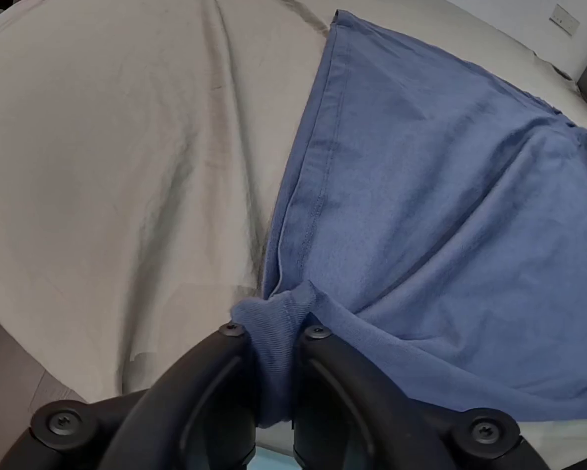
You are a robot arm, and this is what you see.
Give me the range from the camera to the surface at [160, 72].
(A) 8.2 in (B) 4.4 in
A
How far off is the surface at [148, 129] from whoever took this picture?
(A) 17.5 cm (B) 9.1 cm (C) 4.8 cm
A
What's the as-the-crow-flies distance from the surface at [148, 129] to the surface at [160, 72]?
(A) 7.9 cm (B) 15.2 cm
A
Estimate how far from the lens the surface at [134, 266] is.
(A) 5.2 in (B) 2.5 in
A
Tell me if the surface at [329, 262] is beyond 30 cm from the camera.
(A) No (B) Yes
A
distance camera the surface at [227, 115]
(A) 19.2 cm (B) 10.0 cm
A
